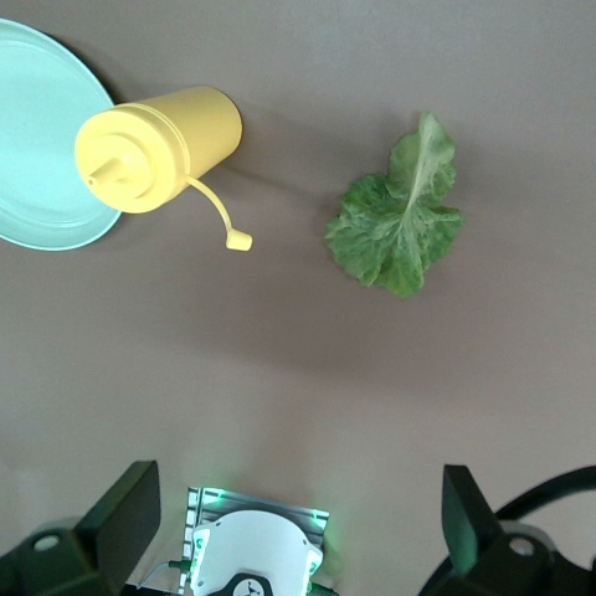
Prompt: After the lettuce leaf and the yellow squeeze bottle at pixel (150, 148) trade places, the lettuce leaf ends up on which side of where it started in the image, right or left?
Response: left

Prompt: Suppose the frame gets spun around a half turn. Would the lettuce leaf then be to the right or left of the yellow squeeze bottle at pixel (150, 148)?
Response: left

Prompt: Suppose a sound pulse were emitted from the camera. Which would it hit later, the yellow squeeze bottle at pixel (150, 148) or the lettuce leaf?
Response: the lettuce leaf

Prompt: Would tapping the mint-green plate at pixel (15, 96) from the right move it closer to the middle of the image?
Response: no

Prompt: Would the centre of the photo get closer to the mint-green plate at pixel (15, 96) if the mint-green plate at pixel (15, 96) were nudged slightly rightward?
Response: yes

